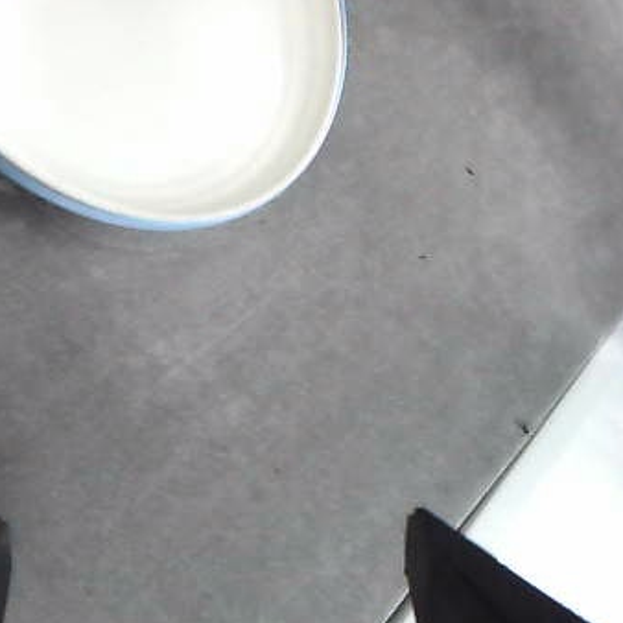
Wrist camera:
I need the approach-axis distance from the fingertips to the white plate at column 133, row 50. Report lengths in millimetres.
I'd say 289 mm.
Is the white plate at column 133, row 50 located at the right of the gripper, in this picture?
no
